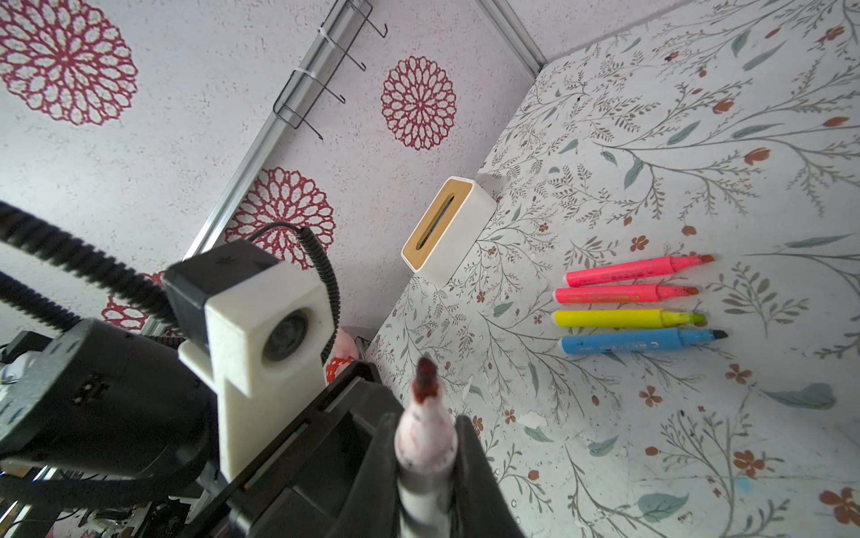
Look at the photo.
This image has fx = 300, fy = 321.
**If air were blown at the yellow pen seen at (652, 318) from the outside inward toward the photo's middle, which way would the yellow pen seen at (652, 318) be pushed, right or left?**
left

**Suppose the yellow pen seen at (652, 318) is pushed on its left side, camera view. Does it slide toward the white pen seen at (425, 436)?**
no

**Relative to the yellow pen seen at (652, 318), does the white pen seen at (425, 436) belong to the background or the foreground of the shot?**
the foreground

